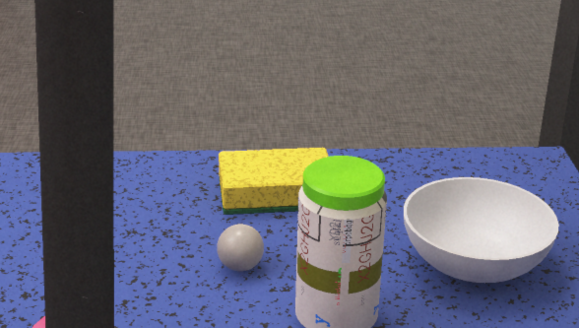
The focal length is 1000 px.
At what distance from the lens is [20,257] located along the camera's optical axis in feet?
3.063

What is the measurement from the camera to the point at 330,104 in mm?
2702

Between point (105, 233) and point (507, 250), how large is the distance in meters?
0.481

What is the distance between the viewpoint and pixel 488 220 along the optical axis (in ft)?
3.202

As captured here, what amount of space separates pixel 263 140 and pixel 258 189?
5.003ft

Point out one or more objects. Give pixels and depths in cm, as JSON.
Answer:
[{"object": "ball", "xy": [240, 247], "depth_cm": 89.5}, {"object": "jar", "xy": [340, 245], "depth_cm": 78.7}, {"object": "bowl", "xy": [480, 228], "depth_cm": 97.5}, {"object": "sponge", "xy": [264, 178], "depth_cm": 100.2}]

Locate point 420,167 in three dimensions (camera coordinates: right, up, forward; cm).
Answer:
(14.4, -0.4, 109.7)

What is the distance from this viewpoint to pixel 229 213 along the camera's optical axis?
100.3 cm

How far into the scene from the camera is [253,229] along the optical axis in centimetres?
91.0

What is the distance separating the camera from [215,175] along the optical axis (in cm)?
107.2

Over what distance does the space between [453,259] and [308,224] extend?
0.151 m

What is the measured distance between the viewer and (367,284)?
0.814 metres

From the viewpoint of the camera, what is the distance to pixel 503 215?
0.972 m

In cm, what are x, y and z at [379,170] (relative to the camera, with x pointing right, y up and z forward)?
(7.2, -0.6, 80.2)

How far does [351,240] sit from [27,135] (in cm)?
186.9
